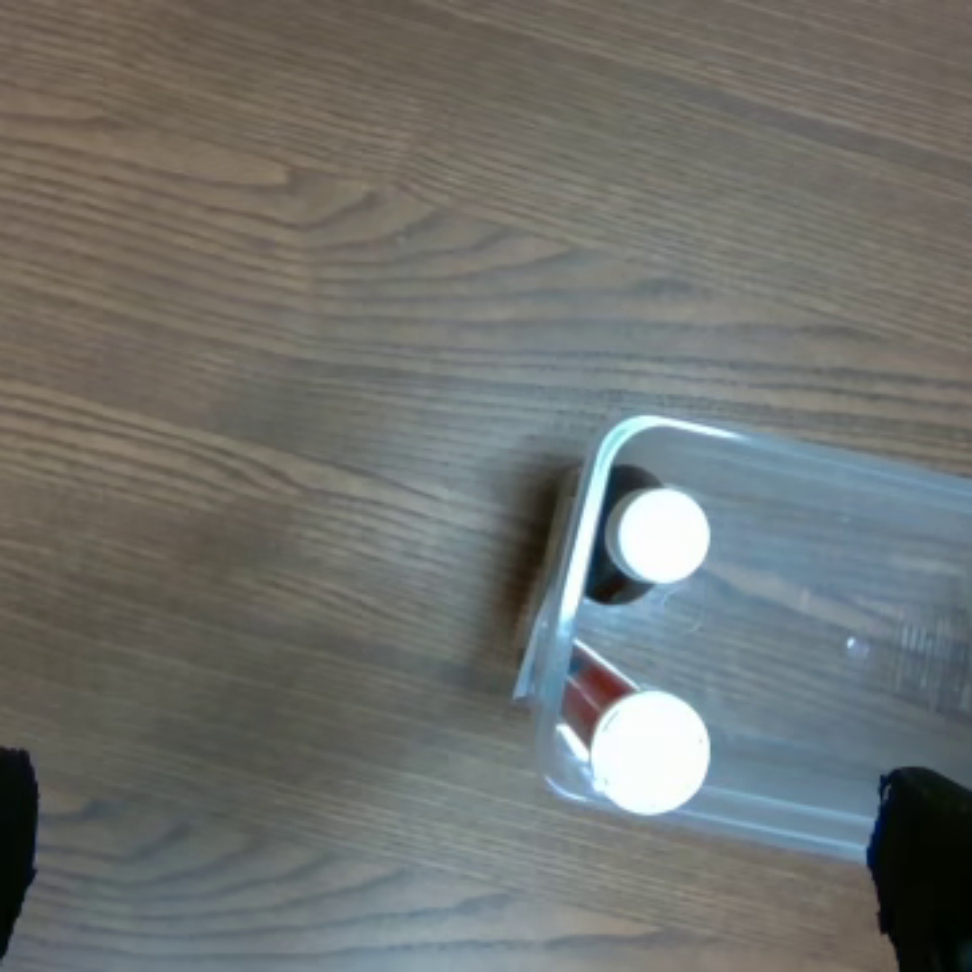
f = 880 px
The white cap at (x=649, y=746) measures 3.4 cm across.
The camera is separated from the white cap at (x=649, y=746) by 24.6 cm.
